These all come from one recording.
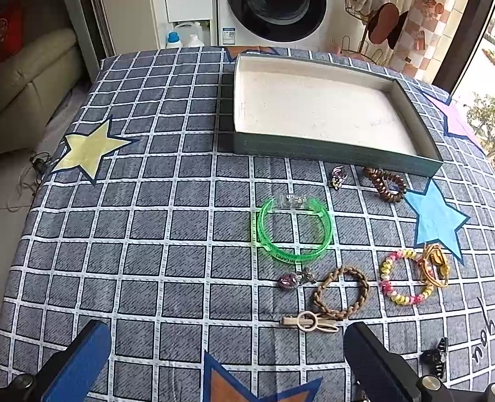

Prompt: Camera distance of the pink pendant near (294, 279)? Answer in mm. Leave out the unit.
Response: 247

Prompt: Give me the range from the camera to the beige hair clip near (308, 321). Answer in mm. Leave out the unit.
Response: 227

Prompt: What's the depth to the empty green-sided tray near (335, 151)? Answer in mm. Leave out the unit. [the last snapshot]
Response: 323

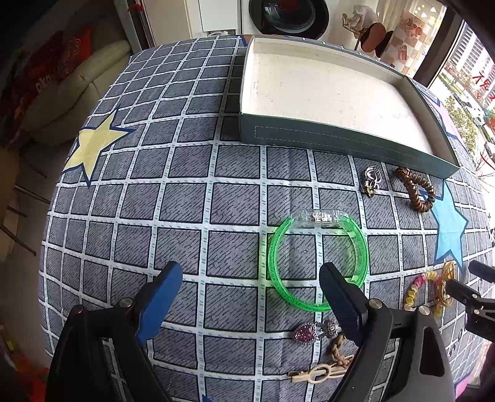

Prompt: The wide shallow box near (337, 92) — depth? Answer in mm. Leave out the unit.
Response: 193

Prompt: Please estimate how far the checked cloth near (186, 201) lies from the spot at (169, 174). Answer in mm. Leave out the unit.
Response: 32

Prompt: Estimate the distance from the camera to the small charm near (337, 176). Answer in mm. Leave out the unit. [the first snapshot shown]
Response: 318

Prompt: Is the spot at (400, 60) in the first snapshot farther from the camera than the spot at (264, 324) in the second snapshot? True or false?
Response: True

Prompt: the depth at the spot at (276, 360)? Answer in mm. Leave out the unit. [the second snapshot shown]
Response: 108

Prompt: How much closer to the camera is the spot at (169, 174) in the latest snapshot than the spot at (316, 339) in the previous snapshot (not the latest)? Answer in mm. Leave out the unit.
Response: 64

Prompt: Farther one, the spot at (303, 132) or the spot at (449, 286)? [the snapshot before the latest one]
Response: spot at (303, 132)

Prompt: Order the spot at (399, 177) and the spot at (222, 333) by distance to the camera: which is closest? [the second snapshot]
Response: spot at (222, 333)

